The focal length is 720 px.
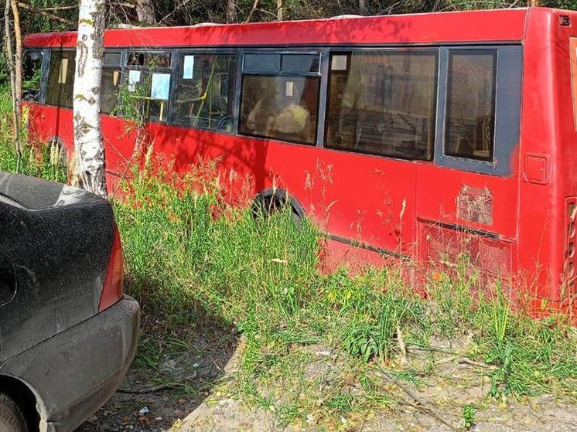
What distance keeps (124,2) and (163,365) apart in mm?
12981

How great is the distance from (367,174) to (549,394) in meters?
2.97

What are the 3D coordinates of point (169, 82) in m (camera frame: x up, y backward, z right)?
(1.78, -9.62, -1.58)

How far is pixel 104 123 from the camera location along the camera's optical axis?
11.0 meters

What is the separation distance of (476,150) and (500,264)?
952mm

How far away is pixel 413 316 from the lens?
17.2 feet

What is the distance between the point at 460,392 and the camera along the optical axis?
4.51 m

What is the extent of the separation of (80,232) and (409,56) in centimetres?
401

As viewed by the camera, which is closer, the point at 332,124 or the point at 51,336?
the point at 51,336

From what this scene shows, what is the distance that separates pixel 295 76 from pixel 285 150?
80cm

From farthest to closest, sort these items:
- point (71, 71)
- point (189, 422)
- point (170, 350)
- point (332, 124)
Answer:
point (71, 71) > point (332, 124) > point (170, 350) > point (189, 422)

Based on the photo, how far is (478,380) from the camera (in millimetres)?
4629

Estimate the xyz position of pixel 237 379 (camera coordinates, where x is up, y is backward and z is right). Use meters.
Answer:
(-1.06, -4.71, -0.33)

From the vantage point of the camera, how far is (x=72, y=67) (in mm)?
12008

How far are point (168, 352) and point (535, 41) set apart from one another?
3.61 m

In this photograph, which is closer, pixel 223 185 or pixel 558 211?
pixel 558 211

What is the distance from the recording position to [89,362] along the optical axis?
3363 millimetres

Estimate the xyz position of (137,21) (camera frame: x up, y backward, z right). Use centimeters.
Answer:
(427, -1588, -332)

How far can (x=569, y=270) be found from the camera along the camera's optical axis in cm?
554

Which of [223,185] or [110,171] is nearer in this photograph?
[223,185]

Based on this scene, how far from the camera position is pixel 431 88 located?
6.32 metres

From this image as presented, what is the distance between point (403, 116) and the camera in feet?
21.6

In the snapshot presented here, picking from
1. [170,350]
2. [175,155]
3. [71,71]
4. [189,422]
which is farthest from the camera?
[71,71]
